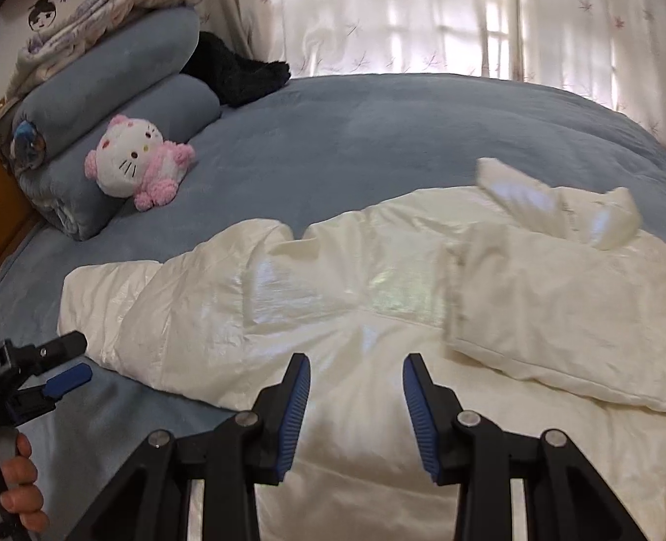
- Could you estimate how far the bed at 404,132 is from the camera?
a: 270mm
b: 491mm
c: 82mm
d: 149mm
- b: 491mm
- Which one is farther, camera-wise: the plush cat at 134,161 or the whole jacket at 404,338?
a: the whole jacket
b: the plush cat
- b: the plush cat
- Checking: how far is point 317,96 from my camera right now?
a: 1115mm
b: 741mm
- b: 741mm
- Does the camera see point 210,384 from a shorter distance than point 388,66?
a: Yes
b: No
- a: Yes
- Any idea how far the whole jacket at 404,338 is from the bed at 404,132?
a: 1113mm
b: 420mm
c: 1813mm
d: 684mm
- b: 420mm
- I need to know: is point 157,110 over 300mm from the camera?
a: Yes
b: No
- a: Yes
- From where this photo was taken, how far away is point 266,355?
a: 331mm
b: 201mm
- b: 201mm
